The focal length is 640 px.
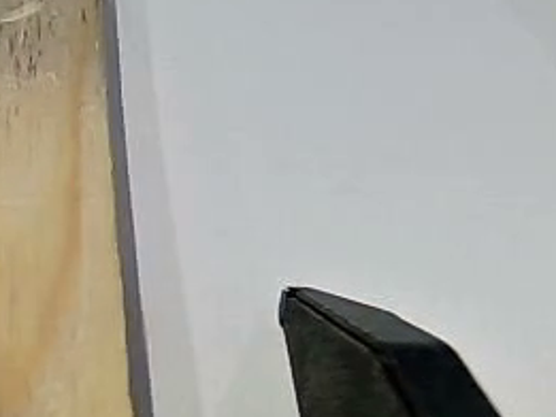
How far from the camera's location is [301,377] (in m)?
0.089

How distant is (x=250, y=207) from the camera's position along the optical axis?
124mm

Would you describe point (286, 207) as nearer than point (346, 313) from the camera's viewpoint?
No

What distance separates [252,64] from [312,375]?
0.079m

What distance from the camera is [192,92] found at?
138mm

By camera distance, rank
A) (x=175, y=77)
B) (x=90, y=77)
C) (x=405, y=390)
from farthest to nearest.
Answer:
(x=175, y=77) > (x=90, y=77) > (x=405, y=390)

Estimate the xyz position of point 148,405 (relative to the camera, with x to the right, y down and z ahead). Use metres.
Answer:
(-0.020, 0.031, 0.097)

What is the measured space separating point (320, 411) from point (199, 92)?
0.253 feet

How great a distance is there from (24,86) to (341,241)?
0.063 m

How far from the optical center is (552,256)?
13.0 cm

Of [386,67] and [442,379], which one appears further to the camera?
[386,67]

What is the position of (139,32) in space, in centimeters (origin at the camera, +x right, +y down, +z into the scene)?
(-3.1, -3.9, 14.5)

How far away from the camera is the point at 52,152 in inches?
3.91

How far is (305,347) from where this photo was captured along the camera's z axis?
0.089m

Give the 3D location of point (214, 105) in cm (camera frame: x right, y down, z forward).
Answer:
(-1.3, -2.1, 13.7)

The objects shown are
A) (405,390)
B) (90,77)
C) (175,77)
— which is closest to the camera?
(405,390)

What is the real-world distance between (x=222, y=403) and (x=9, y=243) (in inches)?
1.61

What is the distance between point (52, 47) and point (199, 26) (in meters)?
0.044

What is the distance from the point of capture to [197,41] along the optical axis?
14.6 cm

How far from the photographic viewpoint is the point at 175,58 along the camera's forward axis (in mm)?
143

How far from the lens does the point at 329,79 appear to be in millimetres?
146

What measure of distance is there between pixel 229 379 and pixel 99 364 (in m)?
0.029

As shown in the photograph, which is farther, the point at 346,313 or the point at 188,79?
the point at 188,79
